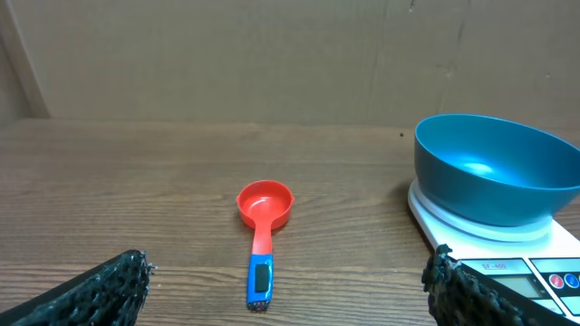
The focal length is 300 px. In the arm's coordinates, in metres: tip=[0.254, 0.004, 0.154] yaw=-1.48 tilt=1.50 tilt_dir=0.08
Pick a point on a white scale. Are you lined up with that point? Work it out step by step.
White scale: at (526, 256)
Going straight down, the gripper lands: below the picture
Gap right in the picture ~ 0.238 m
Gap up in the picture ~ 0.136 m
Picture right, in the arm's axes = (cos(yaw), sin(yaw)) = (cos(-1.48), sin(-1.48)) = (0.091, -0.996)
Picture up, in the arm's axes = (-sin(yaw), cos(yaw)) = (0.996, 0.091)
Move = gap right * picture right + gap up * picture up = 0.238 * (0.091, -0.996) + 0.136 * (0.996, 0.091) = (0.157, -0.225) m
Target = tip + move = (0.254, 0.004) + (0.157, -0.225) = (0.411, -0.221) m
Length of the move = sqrt(0.157**2 + (-0.225)**2) = 0.274 m
Lined up (within 0.02 m)? 0.274 >= 0.02, so no
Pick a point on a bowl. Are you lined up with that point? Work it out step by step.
Bowl: at (498, 167)
Going straight down, the gripper lands: below the picture
Gap right in the picture ~ 0.273 m
Gap up in the picture ~ 0.256 m
Picture right, in the arm's axes = (cos(yaw), sin(yaw)) = (cos(-1.48), sin(-1.48)) = (0.091, -0.996)
Picture up, in the arm's axes = (-sin(yaw), cos(yaw)) = (0.996, 0.091)
Move = gap right * picture right + gap up * picture up = 0.273 * (0.091, -0.996) + 0.256 * (0.996, 0.091) = (0.280, -0.249) m
Target = tip + move = (0.254, 0.004) + (0.280, -0.249) = (0.534, -0.245) m
Length of the move = sqrt(0.280**2 + (-0.249)**2) = 0.375 m
Lined up (within 0.02 m)? 0.375 >= 0.02, so no
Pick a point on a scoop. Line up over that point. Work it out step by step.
Scoop: at (265, 199)
Going straight down, the gripper lands: below the picture
Gap right in the picture ~ -0.026 m
Gap up in the picture ~ 0.223 m
Picture right, in the arm's axes = (cos(yaw), sin(yaw)) = (cos(-1.48), sin(-1.48)) = (0.091, -0.996)
Picture up, in the arm's axes = (-sin(yaw), cos(yaw)) = (0.996, 0.091)
Move = gap right * picture right + gap up * picture up = -0.026 * (0.091, -0.996) + 0.223 * (0.996, 0.091) = (0.220, 0.046) m
Target = tip + move = (0.254, 0.004) + (0.220, 0.046) = (0.474, 0.050) m
Length of the move = sqrt(0.220**2 + 0.046**2) = 0.225 m
Lined up to begin with (within 0.02 m)? 0.225 >= 0.02, so no
